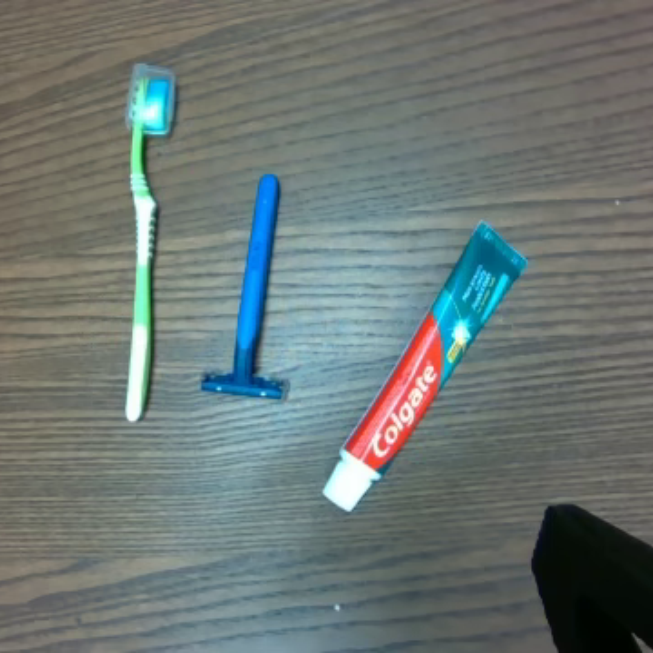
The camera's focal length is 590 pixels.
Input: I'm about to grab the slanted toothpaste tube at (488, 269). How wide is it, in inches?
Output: 0.9 in
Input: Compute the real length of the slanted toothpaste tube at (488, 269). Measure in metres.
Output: 0.145 m
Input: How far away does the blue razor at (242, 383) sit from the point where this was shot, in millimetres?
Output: 290 mm
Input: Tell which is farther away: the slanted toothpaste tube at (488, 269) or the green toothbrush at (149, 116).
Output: the green toothbrush
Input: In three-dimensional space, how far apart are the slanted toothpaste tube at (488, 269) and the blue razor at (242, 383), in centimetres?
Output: 12.9 cm
